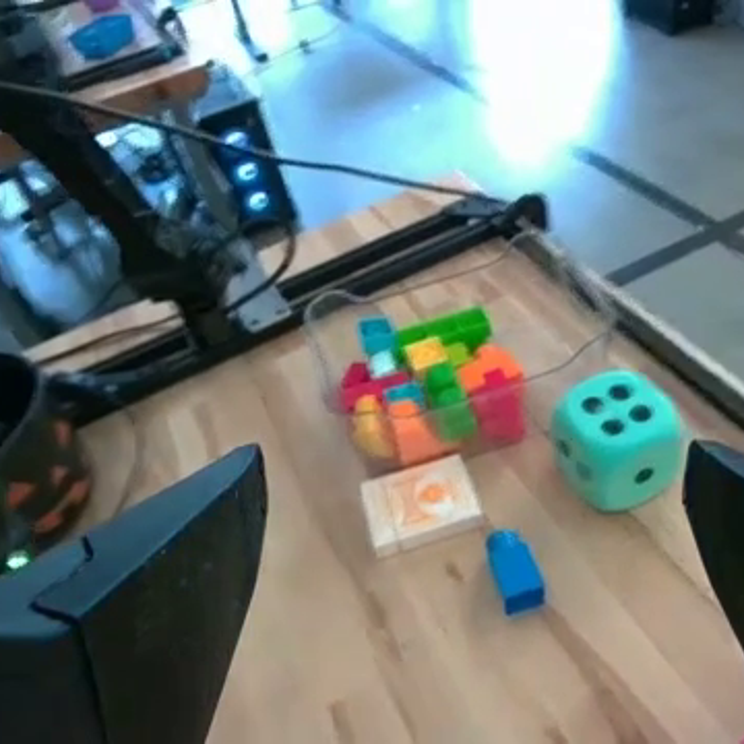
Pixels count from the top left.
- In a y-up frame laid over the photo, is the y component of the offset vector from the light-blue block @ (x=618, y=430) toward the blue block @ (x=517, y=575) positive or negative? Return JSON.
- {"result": "negative"}
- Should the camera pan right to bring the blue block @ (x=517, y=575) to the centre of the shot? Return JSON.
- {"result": "yes"}
